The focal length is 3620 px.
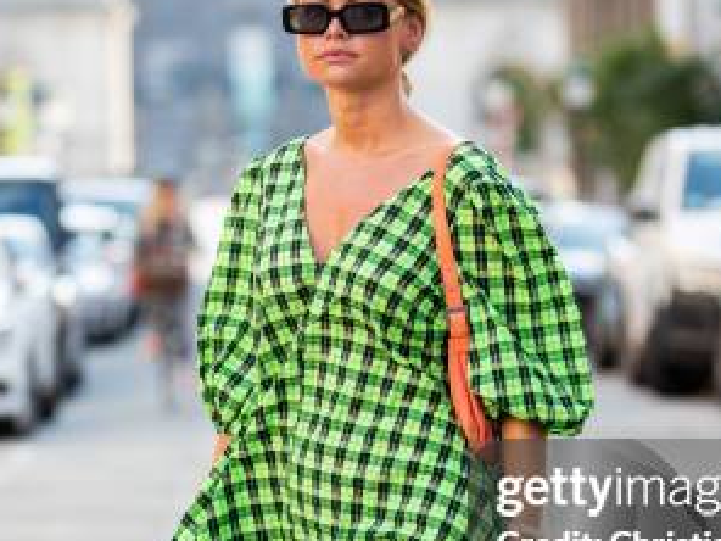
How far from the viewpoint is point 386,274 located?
515cm

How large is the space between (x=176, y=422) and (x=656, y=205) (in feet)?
14.0

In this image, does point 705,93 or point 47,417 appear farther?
point 705,93

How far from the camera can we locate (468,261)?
518 cm

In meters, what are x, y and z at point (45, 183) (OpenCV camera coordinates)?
(-3.21, -0.88, 36.82)

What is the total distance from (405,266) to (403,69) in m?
0.39

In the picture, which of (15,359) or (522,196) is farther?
(15,359)

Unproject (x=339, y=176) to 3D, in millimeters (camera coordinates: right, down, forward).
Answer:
(-30, -137, 5293)

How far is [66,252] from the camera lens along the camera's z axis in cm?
3755

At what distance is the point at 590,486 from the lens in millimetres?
5438

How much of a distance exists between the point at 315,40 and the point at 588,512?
0.82 meters

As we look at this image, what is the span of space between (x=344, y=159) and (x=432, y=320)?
0.31m

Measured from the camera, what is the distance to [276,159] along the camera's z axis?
213 inches

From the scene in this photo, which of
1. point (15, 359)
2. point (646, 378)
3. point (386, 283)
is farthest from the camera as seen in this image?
point (646, 378)

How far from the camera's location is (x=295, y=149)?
5403mm

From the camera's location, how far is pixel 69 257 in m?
37.6

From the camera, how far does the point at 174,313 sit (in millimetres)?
27115

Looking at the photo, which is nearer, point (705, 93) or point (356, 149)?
point (356, 149)

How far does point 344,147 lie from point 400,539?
0.62 meters

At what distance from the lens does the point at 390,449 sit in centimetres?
512

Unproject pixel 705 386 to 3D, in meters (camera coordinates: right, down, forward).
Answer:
(2.64, 0.88, 27.70)

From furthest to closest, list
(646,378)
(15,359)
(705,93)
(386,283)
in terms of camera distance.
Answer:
(705,93)
(646,378)
(15,359)
(386,283)

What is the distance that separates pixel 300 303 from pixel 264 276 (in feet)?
0.24
